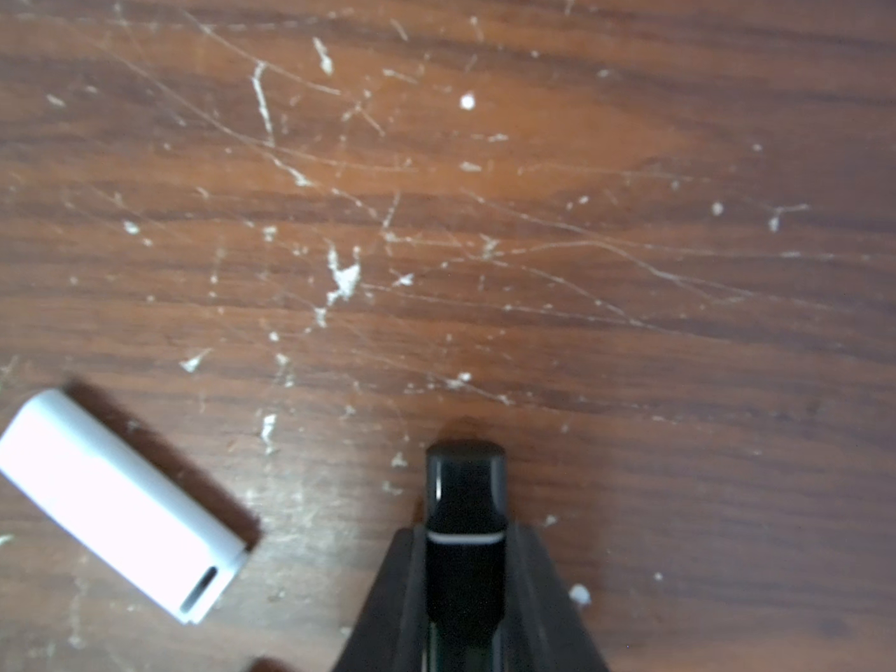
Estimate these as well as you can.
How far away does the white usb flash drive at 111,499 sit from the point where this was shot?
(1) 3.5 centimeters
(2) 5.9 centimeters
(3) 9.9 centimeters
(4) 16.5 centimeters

3

